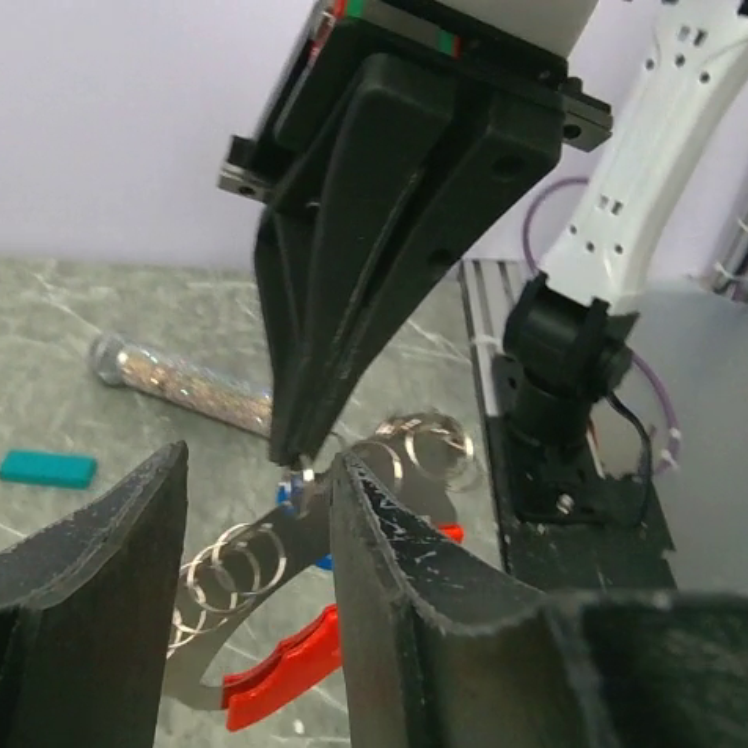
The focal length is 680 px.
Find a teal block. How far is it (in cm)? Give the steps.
Location: (30, 467)
Edge pixels: (2, 464), (95, 474)
Size in the image = √((95 - 2)² + (474 - 464)²) = 94 px
True size ≈ 7.8 cm
Distance = focal length × true size / size in the image = 680 × 7.8 / 94 = 56.4 cm
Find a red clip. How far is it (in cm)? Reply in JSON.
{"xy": [304, 659], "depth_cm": 25.7}
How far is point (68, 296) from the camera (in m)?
0.762
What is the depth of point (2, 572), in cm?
8.1
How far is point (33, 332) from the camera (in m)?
0.710
